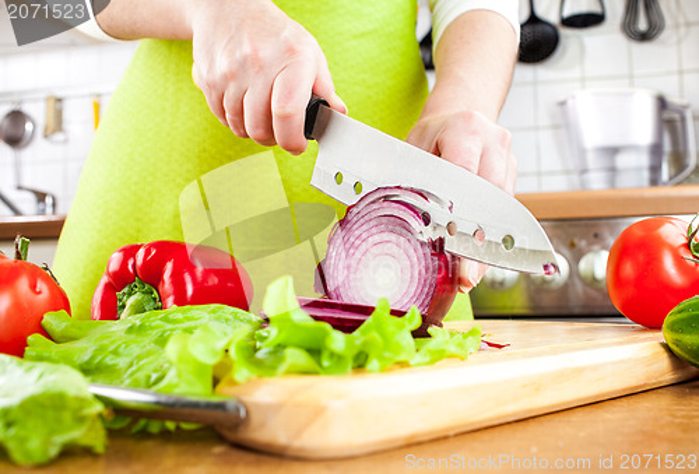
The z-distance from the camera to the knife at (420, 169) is 0.709 m.
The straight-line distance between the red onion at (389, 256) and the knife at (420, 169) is 0.063 m.
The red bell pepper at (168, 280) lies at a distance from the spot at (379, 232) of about 0.170 m.
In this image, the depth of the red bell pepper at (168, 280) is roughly 0.797 m.
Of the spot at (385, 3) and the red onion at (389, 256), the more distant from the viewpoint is the spot at (385, 3).
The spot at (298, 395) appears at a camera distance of 0.524 m.
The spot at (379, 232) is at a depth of 0.730 m.
